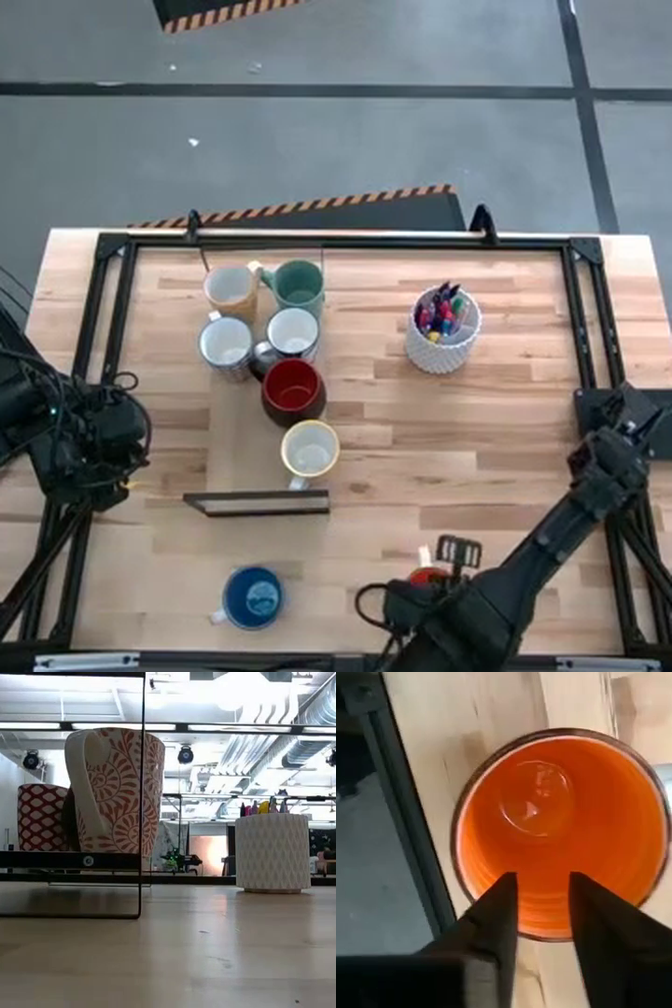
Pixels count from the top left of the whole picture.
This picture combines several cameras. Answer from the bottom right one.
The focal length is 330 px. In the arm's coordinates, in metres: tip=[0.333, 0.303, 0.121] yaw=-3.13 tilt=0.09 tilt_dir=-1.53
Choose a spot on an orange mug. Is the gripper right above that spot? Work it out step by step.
Orange mug: at (562, 830)
Spot straight below the gripper: (531, 810)
Offset right in the picture: about 0.021 m
Offset up in the picture: about -0.012 m
Picture right, in the arm's axes = (cos(yaw), sin(yaw)) = (cos(-3.13), sin(-3.13)) = (-1.000, -0.012)
Picture up, in the arm's axes = (-sin(yaw), cos(yaw)) = (0.012, -1.000)
Move = offset right * picture right + offset up * picture up = 0.021 * (-1.000, -0.012) + (-0.012) * (0.012, -1.000) = (-0.021, 0.012) m
New position = tip + move = (0.333, 0.303) + (-0.021, 0.012) = (0.312, 0.315) m
Length of the move = sqrt((-0.021)^2 + 0.012^2) = 0.024 m
Lined up (within 0.02 m)? 0.024 >= 0.02, so no
